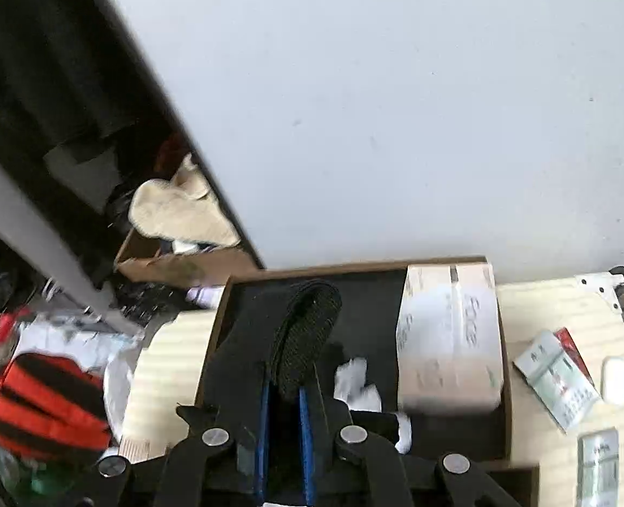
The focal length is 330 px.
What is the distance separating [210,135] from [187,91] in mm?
38

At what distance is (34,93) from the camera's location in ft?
0.73

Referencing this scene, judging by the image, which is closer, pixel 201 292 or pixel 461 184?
pixel 461 184

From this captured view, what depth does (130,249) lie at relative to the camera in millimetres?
563

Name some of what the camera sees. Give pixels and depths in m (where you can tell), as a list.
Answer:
- black knitted cloth [309,336]: 0.106 m
- pale tissue pack [450,347]

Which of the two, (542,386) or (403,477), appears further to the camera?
(542,386)

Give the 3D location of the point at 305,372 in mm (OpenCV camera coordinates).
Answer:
(-2, 38, 101)

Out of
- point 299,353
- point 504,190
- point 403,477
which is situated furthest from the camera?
point 504,190

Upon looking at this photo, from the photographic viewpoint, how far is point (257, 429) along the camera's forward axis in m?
0.07

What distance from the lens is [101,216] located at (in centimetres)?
62.1

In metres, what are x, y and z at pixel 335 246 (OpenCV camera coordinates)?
(0.021, -0.006, 0.296)

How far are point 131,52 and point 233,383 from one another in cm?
20.6

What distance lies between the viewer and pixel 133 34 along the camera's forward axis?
5.95 inches

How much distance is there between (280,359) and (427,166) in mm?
176

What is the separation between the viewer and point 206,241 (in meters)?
0.46

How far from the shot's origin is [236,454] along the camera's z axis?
0.222ft

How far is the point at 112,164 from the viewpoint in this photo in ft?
2.21

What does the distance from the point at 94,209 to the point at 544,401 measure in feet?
2.72
